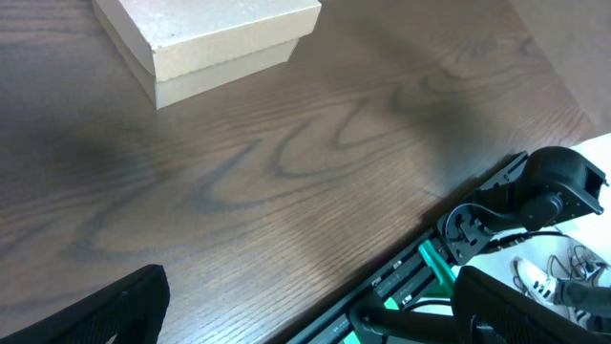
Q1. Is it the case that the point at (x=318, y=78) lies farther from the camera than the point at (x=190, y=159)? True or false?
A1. True.

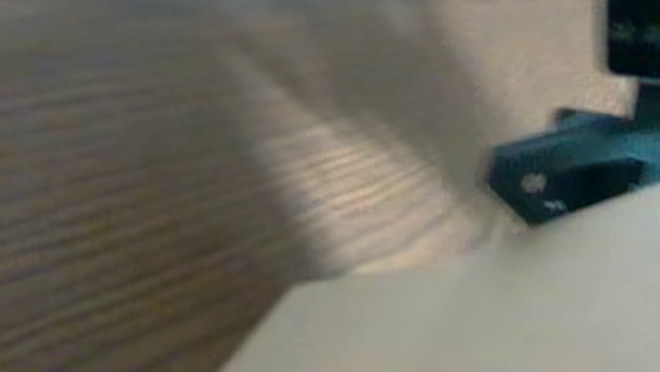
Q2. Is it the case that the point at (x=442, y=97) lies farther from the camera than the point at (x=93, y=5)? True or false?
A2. True.

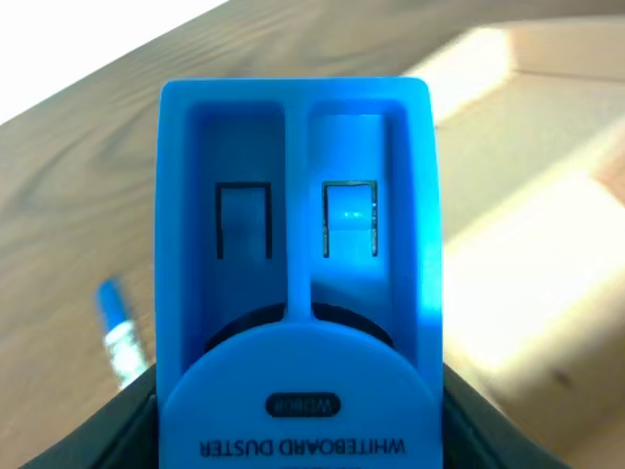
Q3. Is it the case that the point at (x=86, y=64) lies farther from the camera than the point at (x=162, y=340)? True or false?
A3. True.

